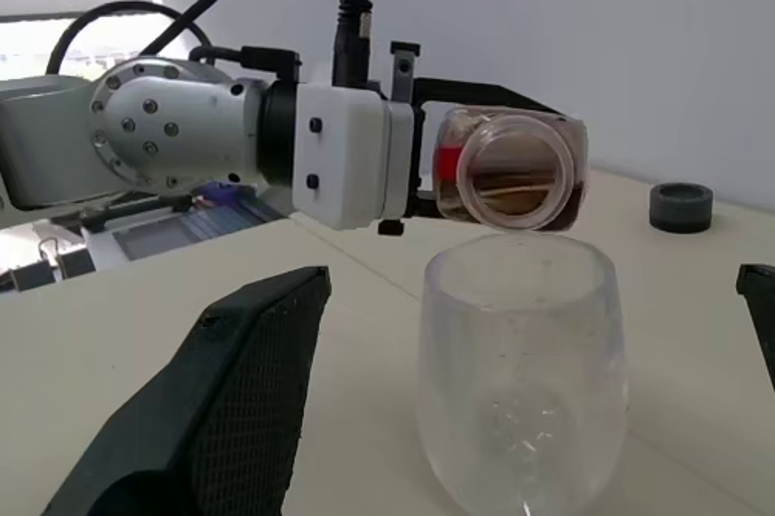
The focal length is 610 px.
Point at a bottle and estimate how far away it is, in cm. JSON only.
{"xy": [509, 166], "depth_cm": 21.8}
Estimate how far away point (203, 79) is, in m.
0.246
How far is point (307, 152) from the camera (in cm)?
21.4
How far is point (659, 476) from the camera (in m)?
0.323
